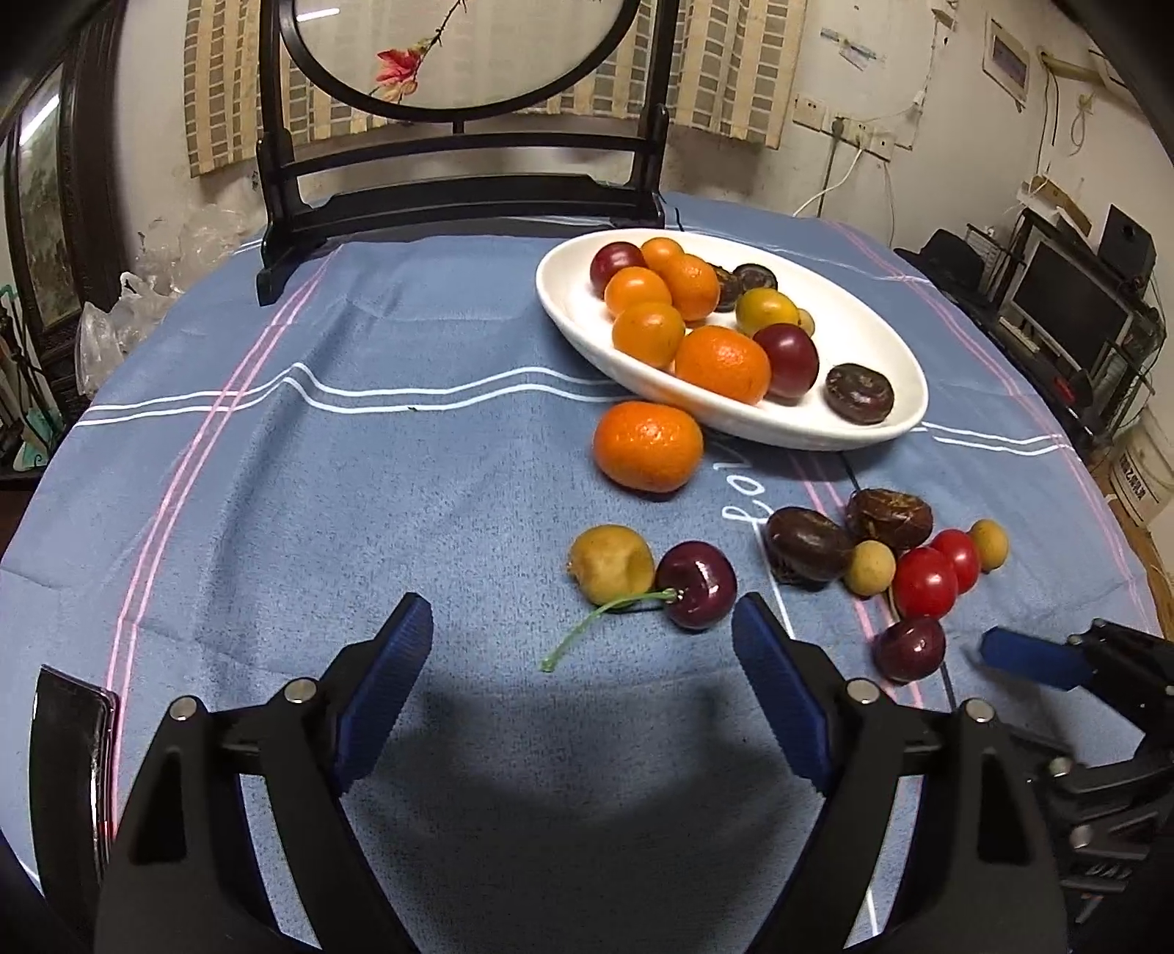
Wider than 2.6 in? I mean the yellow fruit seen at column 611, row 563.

nope

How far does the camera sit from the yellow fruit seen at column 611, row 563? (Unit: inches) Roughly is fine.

5 in

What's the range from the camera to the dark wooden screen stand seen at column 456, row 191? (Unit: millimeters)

325 mm

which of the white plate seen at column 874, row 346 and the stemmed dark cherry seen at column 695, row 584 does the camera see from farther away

the white plate

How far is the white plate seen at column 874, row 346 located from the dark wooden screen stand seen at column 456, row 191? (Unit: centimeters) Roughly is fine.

36 cm

